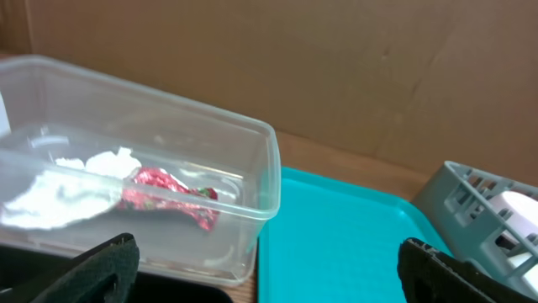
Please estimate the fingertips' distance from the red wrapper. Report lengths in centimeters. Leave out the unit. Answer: 26.1
